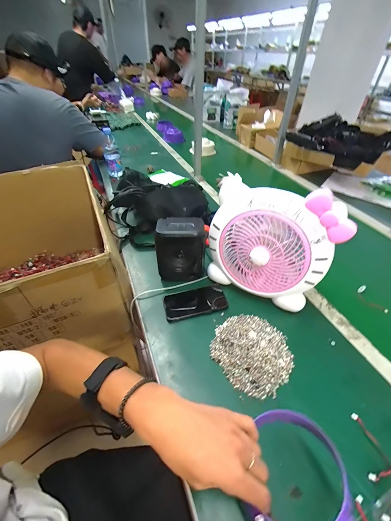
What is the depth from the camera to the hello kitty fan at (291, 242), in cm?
49.9
